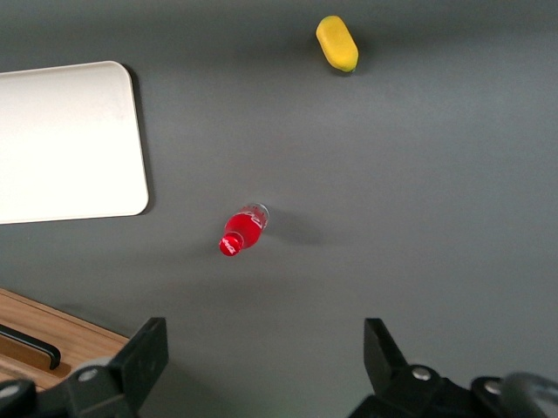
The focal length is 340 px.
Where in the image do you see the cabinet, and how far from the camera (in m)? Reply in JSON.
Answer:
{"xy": [78, 334], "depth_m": 0.633}

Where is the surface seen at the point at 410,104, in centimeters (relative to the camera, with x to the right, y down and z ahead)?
(21.2, -17.6, 55.7)

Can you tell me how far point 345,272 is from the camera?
2.016 ft

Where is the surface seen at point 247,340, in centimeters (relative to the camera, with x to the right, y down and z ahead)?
(-7.0, 25.7, 65.3)

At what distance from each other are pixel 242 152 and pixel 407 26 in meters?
0.339

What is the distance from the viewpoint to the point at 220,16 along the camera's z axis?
55.5cm

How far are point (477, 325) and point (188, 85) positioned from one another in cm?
67.5

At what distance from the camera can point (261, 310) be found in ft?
2.100

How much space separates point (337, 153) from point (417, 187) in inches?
5.88

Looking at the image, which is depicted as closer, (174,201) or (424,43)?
(424,43)

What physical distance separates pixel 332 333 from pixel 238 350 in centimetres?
18.8

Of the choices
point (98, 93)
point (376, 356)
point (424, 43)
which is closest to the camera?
point (376, 356)

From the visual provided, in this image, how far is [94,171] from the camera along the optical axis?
24.20 inches

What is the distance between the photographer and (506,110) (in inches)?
21.55

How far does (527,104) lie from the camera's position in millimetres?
544

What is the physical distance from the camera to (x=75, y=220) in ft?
2.090

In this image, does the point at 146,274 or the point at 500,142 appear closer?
the point at 500,142

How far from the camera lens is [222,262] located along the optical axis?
62.9 centimetres
